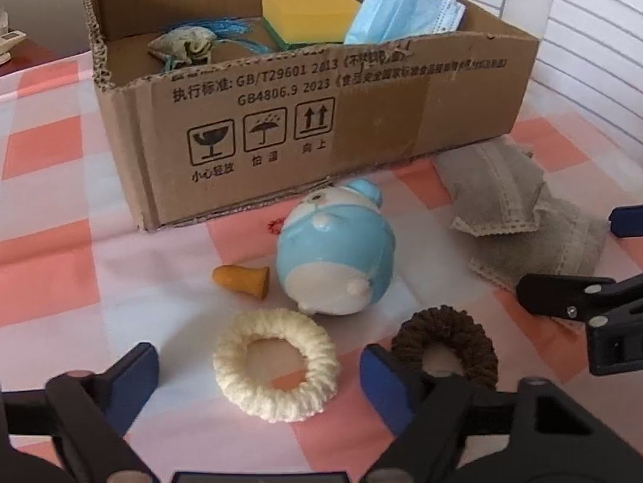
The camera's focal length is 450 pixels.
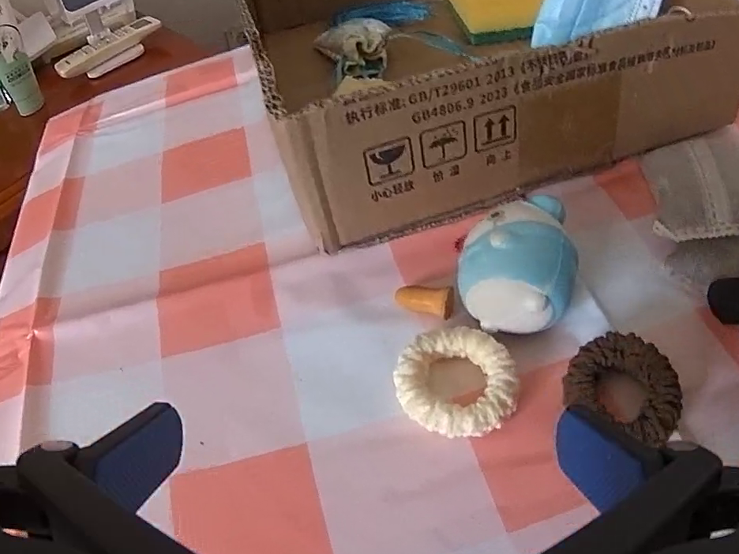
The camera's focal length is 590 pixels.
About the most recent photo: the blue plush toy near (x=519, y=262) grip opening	4.6 centimeters
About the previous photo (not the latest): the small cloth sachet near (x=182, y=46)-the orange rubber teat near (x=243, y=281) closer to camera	the orange rubber teat
